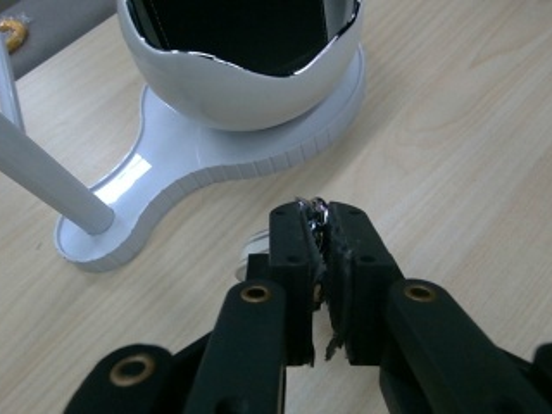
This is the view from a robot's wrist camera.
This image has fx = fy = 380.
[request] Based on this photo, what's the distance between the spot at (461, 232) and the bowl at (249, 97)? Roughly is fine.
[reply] Straight line: 13 centimeters.
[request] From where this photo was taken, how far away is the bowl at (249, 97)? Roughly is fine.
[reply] The depth is 18 centimeters.
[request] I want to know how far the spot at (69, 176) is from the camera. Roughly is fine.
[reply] The depth is 21 centimeters.
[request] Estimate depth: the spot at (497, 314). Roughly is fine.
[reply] 17 centimeters from the camera.
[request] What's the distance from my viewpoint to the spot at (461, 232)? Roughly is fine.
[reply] Roughly 19 centimeters.
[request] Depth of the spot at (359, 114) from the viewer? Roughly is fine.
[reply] About 24 centimeters from the camera.
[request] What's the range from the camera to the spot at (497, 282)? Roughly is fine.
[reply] Its depth is about 17 centimeters.
